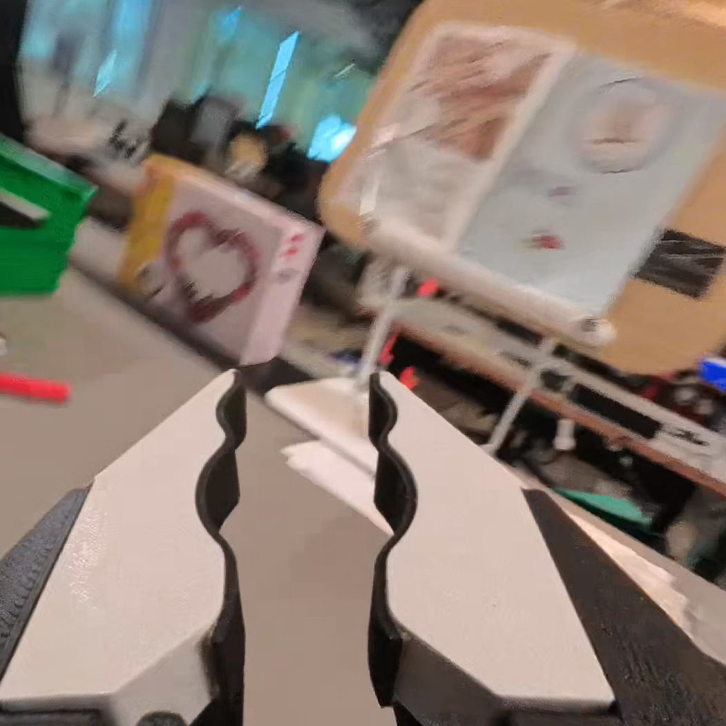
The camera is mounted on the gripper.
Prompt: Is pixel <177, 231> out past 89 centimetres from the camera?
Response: No.

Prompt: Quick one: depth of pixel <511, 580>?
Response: 7.7 centimetres.

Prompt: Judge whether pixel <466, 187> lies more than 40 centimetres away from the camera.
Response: Yes.

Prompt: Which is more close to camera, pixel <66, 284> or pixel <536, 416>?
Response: Pixel <66, 284>.

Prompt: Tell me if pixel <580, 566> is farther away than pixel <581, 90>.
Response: No.

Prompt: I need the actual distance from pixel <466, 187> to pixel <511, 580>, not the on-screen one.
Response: 43.4 centimetres.

